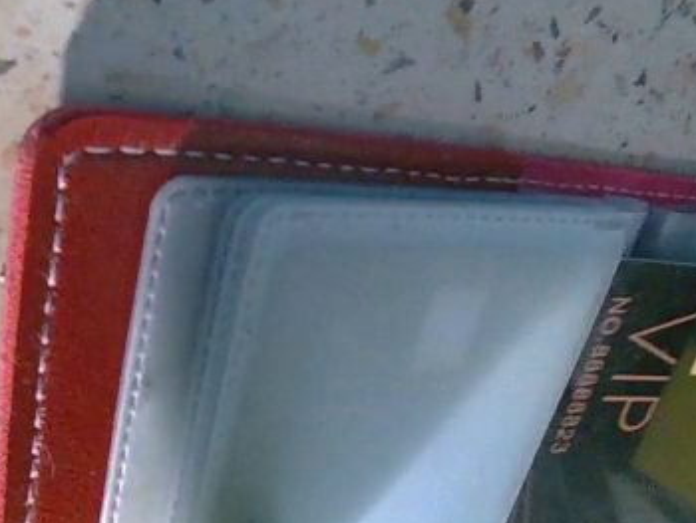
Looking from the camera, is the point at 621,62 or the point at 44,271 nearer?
the point at 44,271

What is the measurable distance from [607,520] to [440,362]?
5.4cm

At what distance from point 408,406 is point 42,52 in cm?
5.5

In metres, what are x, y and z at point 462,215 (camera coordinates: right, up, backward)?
(0.012, 0.005, -0.084)

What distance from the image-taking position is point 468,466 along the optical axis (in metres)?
0.102

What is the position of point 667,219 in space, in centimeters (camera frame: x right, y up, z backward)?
(4.3, 0.5, -10.9)

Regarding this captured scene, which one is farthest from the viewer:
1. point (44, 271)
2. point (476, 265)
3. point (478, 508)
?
point (478, 508)

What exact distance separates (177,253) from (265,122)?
17mm

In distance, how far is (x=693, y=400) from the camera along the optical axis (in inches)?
4.70

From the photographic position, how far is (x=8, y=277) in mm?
63

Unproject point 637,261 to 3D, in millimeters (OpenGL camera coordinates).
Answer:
(37, 0, -104)

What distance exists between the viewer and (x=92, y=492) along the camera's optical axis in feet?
0.241

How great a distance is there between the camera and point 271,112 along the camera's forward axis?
0.076 m

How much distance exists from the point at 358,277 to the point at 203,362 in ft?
0.058

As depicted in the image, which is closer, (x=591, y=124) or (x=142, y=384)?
(x=142, y=384)

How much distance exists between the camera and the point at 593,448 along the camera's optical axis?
115 mm

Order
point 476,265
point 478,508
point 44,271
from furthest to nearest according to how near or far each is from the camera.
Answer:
point 478,508 > point 476,265 > point 44,271

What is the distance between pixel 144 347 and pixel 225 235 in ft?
0.042

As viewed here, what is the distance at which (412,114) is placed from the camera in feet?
0.283

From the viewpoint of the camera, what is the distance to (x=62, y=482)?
71mm

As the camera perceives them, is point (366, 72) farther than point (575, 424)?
No

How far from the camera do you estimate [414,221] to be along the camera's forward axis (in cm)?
8.0
